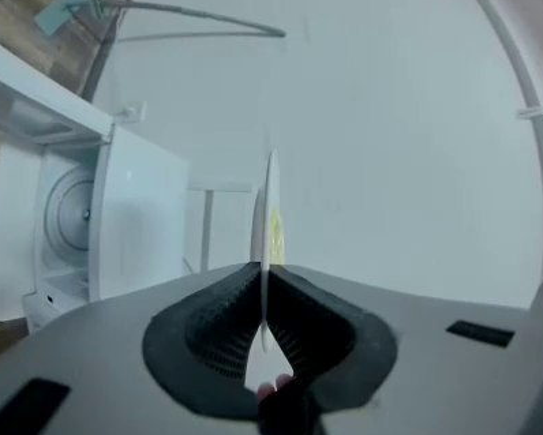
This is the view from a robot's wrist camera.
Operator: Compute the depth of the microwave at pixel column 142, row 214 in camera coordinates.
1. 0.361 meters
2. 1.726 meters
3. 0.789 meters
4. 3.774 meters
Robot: 1. 0.361 meters
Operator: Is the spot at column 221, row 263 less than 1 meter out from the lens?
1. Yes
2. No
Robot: 1. Yes
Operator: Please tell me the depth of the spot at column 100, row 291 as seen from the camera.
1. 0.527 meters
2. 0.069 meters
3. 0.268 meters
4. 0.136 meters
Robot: 3. 0.268 meters
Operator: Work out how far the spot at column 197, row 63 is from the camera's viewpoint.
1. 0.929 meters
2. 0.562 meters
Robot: 2. 0.562 meters
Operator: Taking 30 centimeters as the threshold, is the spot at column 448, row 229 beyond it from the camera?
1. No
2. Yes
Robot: 2. Yes
